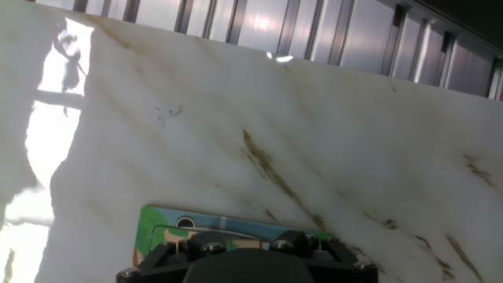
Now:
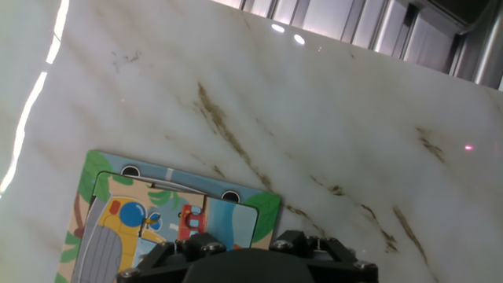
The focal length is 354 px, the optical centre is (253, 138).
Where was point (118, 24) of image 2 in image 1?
[159, 79]
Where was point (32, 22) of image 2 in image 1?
[73, 84]
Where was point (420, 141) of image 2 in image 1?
[467, 167]
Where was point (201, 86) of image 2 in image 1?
[246, 132]
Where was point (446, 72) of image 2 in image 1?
[486, 96]
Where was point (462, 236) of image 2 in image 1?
out of view
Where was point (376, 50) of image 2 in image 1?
[416, 81]
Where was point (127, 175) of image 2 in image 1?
[182, 227]
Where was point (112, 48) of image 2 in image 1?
[155, 103]
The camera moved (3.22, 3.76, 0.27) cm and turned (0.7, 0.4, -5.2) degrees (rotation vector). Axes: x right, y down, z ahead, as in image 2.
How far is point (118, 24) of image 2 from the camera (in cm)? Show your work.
Same point in image 1: (159, 79)
Lens distortion: small
Corrected for the turn = (159, 79) rotated by (-0.7, -0.4, 5.2) degrees = (162, 75)
Shift in y = 75 - 24 = 51 px
Pixels from centre = 75 - 138 = -63 px
Depth = (focal length * move down - pixels from centre * move ahead) / shift = (354 * 3.76 - (-63) * 0.27) / 51 = (1331.04 - (-17.01)) / 51 = 1348.05 / 51 = 26.4 cm
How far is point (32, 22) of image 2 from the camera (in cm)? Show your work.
Same point in image 1: (73, 84)
Lens distortion: small
Corrected for the turn = (73, 84) rotated by (-0.7, -0.4, 5.2) degrees = (76, 72)
Shift in y = 72 - 22 = 50 px
Pixels from centre = 72 - 138 = -66 px
Depth = (focal length * move down - pixels from centre * move ahead) / shift = (354 * 3.76 - (-66) * 0.27) / 50 = (1331.04 - (-17.82)) / 50 = 1348.86 / 50 = 27.0 cm
